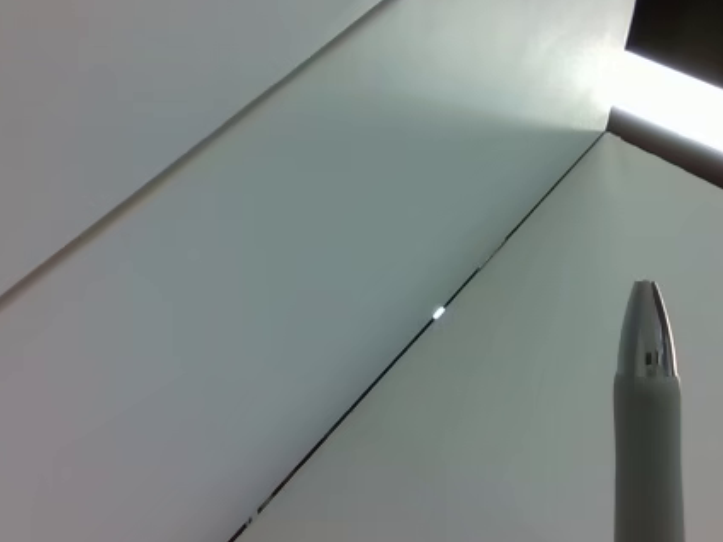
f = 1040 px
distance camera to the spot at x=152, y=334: 58.1 centimeters.
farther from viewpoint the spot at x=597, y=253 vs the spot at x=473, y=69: The spot at x=597, y=253.
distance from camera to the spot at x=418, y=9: 64.9 centimeters.
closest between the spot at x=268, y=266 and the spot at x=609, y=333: The spot at x=268, y=266.
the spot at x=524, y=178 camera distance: 97.4 centimeters.
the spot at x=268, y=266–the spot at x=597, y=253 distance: 45.4 centimeters.
